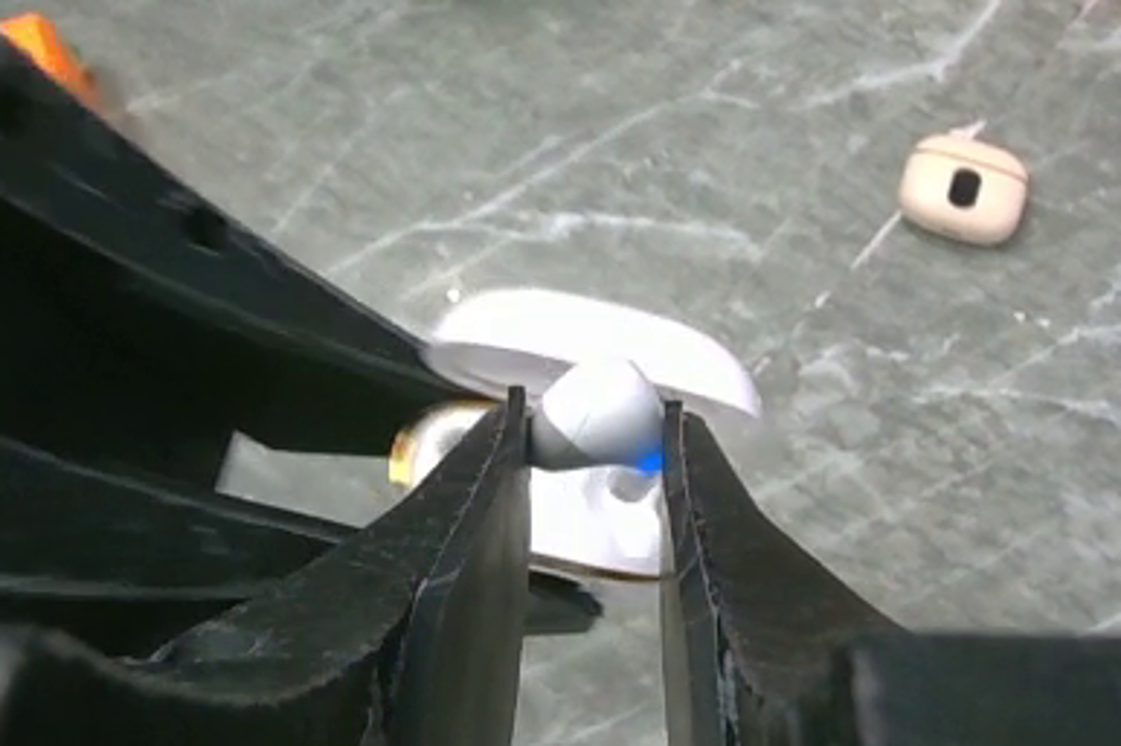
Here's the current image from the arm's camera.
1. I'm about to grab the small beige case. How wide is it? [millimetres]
52
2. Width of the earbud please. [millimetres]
16
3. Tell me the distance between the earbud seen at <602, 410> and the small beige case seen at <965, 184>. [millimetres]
384
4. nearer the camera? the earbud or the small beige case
earbud
